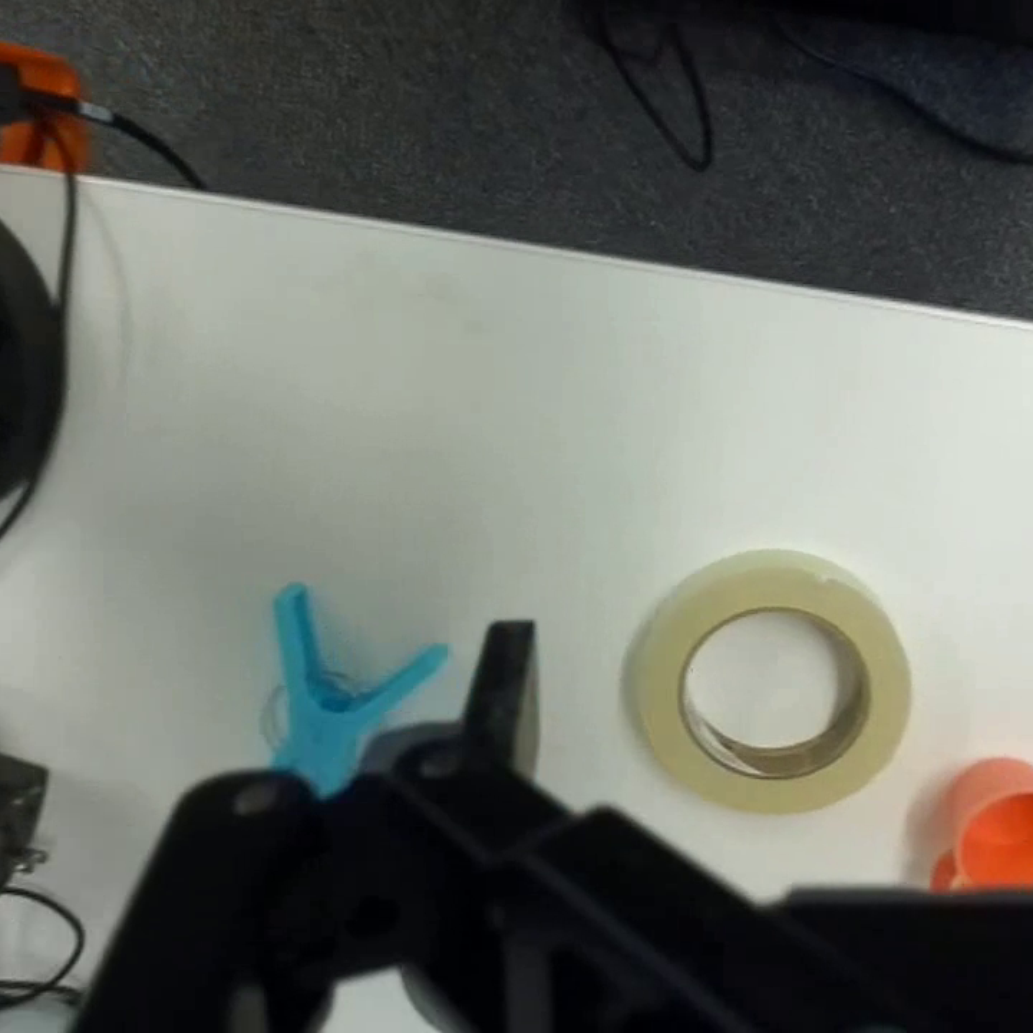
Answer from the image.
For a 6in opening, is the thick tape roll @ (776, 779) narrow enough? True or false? true
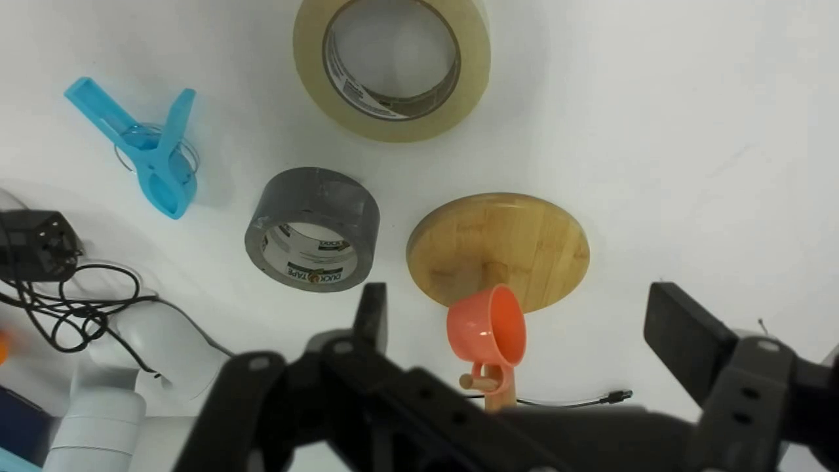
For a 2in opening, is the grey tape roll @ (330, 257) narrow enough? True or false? false
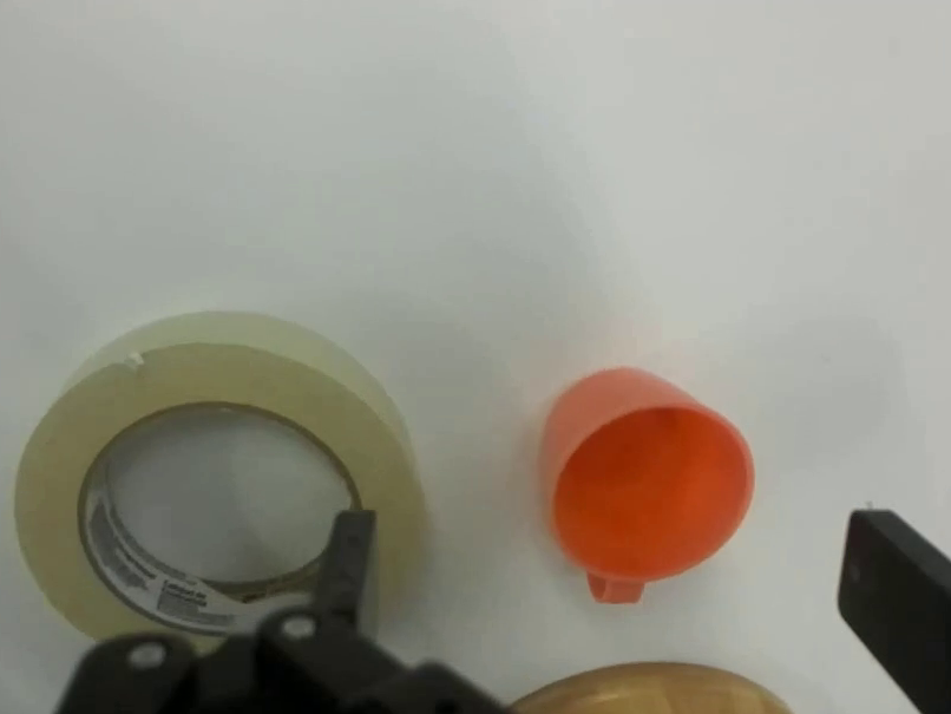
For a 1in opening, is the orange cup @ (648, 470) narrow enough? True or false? false
